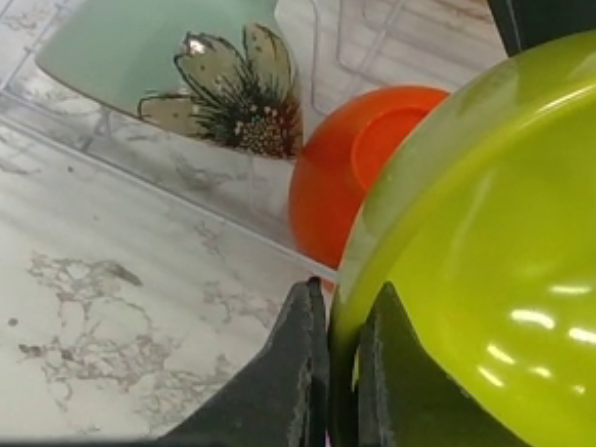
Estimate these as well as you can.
> distance from pixel (402, 421) to pixel (240, 386)? (Unit: cm) Digits only.
2.2
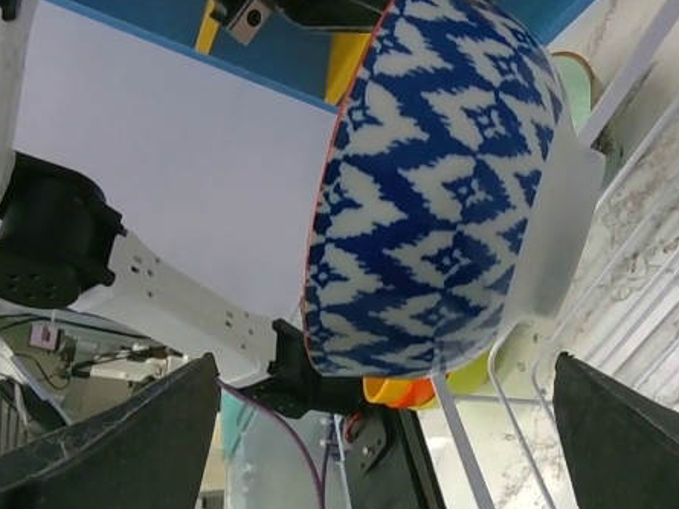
> distance from pixel (293, 119) to pixel (235, 299)? (Unit: cm) Digits only.
32.2
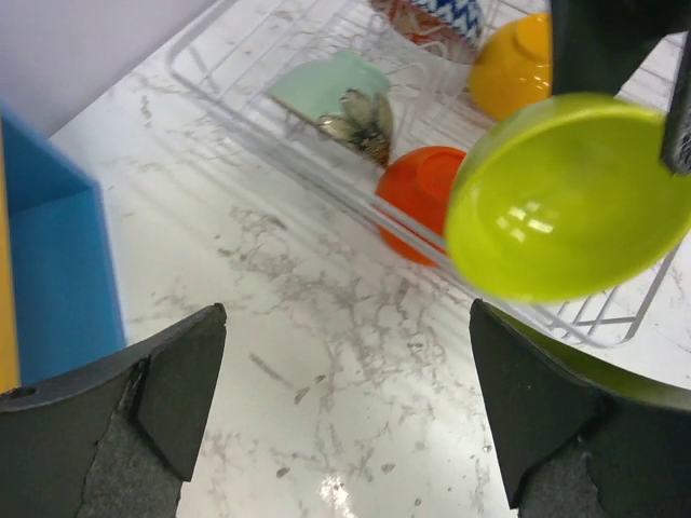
> distance from pixel (27, 364) to pixel (92, 257)? (Unit: cm) Digits only.
10.6
